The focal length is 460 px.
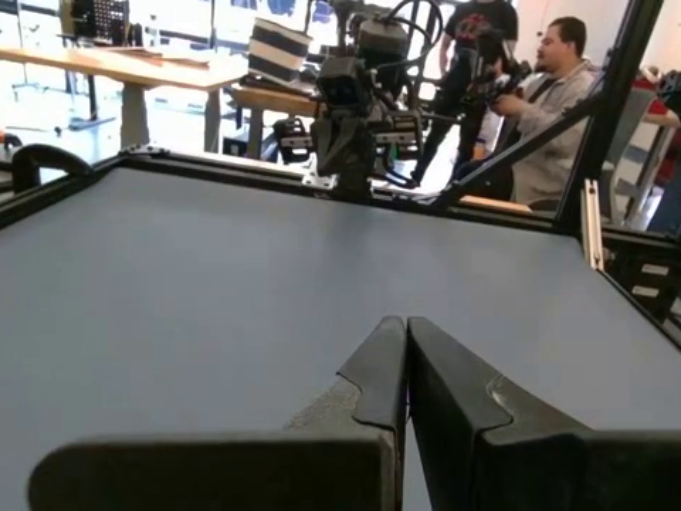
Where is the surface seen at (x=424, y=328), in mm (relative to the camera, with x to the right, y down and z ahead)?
(18, 16, 97)

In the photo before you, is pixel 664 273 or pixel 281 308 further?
pixel 664 273

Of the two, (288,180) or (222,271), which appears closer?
(222,271)

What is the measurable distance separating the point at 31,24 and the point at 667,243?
456.6cm

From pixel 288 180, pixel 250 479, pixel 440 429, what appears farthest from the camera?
pixel 288 180

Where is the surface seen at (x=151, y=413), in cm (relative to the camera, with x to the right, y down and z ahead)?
(-12.3, 10.3, 30.2)

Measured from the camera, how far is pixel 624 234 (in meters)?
0.802

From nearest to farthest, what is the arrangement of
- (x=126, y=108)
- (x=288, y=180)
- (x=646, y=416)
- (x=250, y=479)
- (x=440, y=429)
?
(x=250, y=479) < (x=440, y=429) < (x=646, y=416) < (x=288, y=180) < (x=126, y=108)

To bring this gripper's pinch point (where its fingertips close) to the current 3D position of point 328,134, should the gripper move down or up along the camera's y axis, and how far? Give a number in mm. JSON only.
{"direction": "up", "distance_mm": 173}

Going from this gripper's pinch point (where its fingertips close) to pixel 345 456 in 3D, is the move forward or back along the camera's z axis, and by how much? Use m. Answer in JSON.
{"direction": "back", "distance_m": 0.074}

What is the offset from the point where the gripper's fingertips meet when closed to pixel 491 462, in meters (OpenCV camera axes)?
(0.003, 0.004, -0.056)

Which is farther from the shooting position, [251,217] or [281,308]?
[251,217]

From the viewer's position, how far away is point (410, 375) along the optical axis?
0.087 metres

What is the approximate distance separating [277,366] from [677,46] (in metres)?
4.284

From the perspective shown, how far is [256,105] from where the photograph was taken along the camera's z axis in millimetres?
1914

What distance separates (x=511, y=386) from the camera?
0.230 ft

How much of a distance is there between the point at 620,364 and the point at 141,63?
1944 millimetres

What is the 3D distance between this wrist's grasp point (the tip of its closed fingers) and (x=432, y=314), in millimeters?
388

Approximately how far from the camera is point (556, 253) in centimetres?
71.8

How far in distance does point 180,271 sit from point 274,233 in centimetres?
16.0

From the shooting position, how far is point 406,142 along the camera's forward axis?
576 millimetres

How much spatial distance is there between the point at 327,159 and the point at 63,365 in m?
0.361

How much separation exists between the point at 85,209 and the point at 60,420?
0.371m

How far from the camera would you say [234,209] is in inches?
26.25

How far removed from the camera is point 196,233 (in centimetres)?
57.5

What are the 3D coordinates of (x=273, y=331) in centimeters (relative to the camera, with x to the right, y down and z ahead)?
(-6.0, 6.8, 41.3)

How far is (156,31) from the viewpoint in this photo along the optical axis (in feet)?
12.612
